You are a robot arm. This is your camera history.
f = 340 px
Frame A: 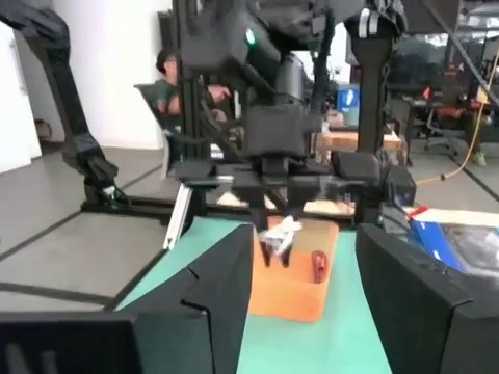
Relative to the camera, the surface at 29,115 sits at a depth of 398 cm.
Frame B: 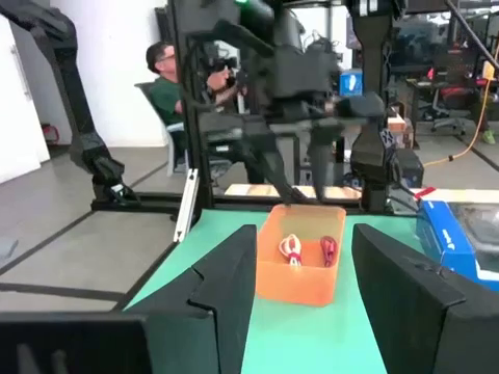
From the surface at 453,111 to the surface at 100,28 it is 395 cm.
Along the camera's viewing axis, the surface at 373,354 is 37 cm out.
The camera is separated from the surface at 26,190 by 362 cm.
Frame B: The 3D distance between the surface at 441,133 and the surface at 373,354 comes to 398 cm.
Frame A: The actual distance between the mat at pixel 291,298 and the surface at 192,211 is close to 36 cm.
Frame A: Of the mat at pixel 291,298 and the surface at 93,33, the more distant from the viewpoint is the surface at 93,33.
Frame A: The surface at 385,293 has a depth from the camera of 8 cm.
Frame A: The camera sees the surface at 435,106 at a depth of 332 cm.
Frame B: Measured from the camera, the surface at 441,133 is 367 cm away.
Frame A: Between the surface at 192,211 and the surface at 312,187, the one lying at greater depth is the surface at 192,211.
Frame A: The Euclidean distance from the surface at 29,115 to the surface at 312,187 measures 452 cm.
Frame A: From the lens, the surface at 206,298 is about 6 cm away.
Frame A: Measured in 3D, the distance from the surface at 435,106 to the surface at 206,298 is 389 cm.
